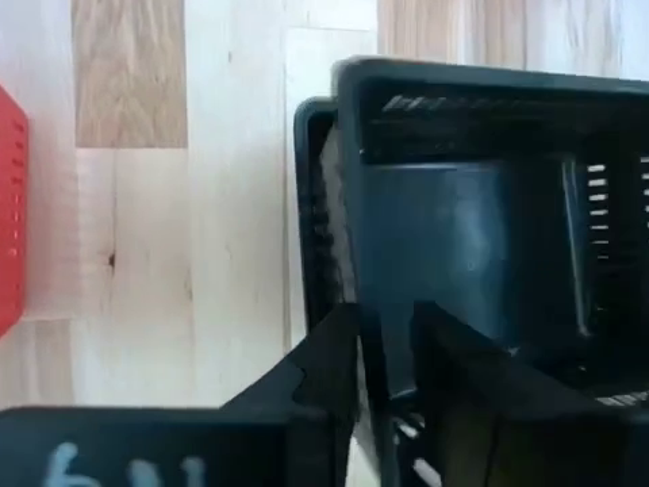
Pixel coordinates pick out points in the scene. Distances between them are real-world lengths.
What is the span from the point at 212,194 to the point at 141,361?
81 millimetres

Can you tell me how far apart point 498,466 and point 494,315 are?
14.6 cm

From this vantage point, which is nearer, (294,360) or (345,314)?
(294,360)

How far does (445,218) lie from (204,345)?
122 mm

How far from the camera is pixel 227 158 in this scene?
20.0 cm

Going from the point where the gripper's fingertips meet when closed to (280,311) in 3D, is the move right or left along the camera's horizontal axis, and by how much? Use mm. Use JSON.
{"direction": "left", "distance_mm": 35}

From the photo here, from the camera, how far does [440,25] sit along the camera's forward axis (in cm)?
21.6

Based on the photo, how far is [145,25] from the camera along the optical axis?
19.6cm

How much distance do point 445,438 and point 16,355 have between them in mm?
185

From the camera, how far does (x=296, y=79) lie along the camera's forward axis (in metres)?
0.205

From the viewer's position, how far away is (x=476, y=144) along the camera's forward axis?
172mm

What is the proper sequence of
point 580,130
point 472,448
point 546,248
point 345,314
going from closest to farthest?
point 472,448
point 345,314
point 580,130
point 546,248

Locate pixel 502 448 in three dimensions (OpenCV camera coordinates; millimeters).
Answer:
(26, 29, 61)

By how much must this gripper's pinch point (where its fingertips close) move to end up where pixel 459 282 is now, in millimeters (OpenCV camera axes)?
(47, -2, 87)

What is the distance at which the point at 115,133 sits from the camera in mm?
194

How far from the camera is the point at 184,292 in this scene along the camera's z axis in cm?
19.7

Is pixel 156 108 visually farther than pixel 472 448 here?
Yes

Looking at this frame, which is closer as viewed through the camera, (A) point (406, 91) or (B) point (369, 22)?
(A) point (406, 91)

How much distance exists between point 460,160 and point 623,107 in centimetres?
6.2

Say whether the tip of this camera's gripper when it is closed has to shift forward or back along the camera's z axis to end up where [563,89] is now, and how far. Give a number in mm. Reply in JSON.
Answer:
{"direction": "forward", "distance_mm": 25}

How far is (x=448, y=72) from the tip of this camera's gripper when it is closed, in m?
0.068

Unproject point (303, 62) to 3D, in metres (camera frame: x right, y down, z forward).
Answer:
(-0.010, -0.085, 0.206)

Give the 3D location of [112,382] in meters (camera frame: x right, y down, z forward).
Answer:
(-0.092, 0.061, 0.192)

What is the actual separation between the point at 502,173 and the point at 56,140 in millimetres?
197

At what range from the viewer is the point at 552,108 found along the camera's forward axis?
147 millimetres

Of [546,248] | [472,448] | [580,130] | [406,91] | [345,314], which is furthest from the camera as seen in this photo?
[546,248]

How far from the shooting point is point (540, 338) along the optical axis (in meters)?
0.200
